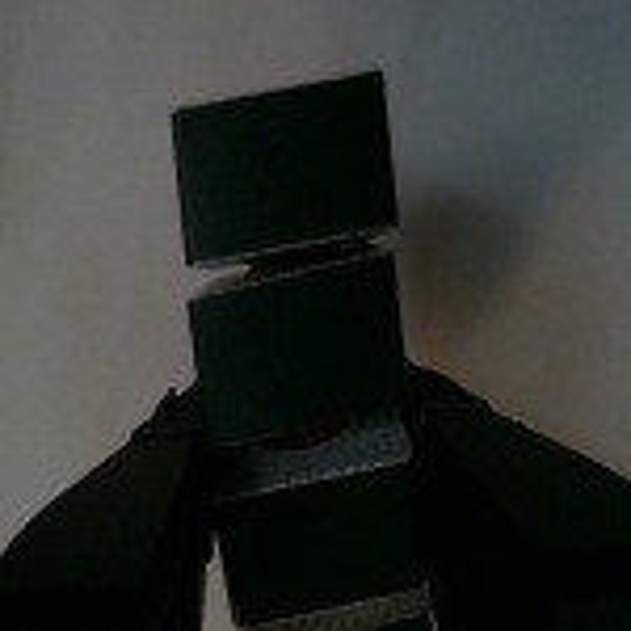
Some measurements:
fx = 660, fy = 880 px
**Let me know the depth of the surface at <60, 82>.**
The surface at <60, 82> sits about 9.6 inches away.

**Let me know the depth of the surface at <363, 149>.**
The surface at <363, 149> sits about 4.1 inches away.

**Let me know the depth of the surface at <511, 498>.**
The surface at <511, 498> sits about 3.5 inches away.

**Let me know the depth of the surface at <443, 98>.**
The surface at <443, 98> sits about 7.6 inches away.

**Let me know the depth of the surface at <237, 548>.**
The surface at <237, 548> sits about 4.3 inches away.

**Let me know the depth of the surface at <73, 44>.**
The surface at <73, 44> sits about 9.3 inches away.

